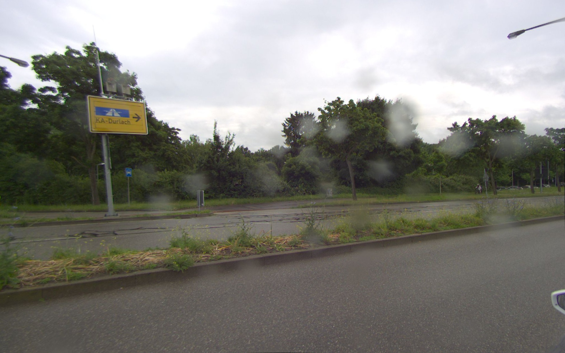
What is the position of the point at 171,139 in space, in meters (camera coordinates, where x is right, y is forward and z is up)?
(-15.34, 39.39, 5.13)

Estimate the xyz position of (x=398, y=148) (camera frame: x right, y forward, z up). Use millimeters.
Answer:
(13355, 33912, 3423)

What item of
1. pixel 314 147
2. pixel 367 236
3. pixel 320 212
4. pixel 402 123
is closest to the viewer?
pixel 320 212

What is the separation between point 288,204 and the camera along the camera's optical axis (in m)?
22.7

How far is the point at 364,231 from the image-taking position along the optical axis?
708 cm

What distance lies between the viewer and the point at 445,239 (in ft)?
23.5

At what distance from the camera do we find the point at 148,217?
40.6 ft

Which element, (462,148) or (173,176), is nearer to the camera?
(173,176)

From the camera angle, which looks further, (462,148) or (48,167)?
(462,148)

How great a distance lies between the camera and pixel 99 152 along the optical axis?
2450 centimetres

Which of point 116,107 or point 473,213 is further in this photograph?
point 116,107

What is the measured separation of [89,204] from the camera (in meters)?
21.8

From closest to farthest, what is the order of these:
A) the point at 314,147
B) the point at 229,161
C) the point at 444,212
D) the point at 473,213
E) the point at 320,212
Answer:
the point at 320,212 < the point at 444,212 < the point at 473,213 < the point at 314,147 < the point at 229,161

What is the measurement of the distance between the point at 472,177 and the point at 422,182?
13723 mm

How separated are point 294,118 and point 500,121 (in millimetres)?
35765

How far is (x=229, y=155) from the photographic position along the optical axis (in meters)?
28.1

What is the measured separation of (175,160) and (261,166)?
15.9 metres

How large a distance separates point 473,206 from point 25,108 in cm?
2787

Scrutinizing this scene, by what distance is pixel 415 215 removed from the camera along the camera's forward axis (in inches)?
344

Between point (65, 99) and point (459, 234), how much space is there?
2728 centimetres

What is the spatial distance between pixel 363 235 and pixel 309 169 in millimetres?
25897

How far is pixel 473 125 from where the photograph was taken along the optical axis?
37.4m

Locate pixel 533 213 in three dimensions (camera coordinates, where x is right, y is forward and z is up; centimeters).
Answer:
(971, 1132, -131)
